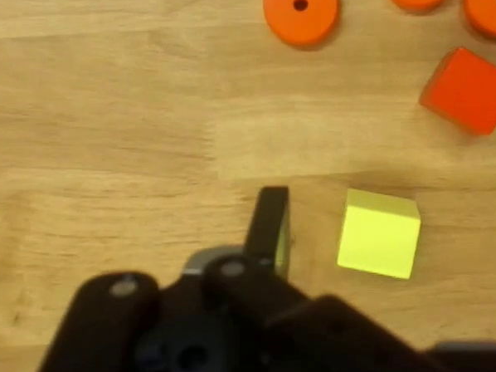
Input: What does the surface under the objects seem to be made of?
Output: It seems to be made of light-coloured wood, or something with a wood-grain finish.
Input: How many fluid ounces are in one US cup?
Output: 8 fluid ounces
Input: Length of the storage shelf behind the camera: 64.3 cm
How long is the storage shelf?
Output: The storage shelf is 64.3 cm long.
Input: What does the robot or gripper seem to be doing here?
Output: It seems to be getting ready to pick up or sort small coloured pieces on a table.
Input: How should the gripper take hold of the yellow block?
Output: Line the jaws up with two opposite sides and close them gently so it doesn't twist or slip.
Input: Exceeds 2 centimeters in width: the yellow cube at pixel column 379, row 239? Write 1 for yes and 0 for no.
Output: 1
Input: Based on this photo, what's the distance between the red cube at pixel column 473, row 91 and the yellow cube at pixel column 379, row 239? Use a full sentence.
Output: The estimated distance from the yellow cube at pixel column 379, row 239 to the red cube at pixel column 473, row 91 is 7.8 centimeters.
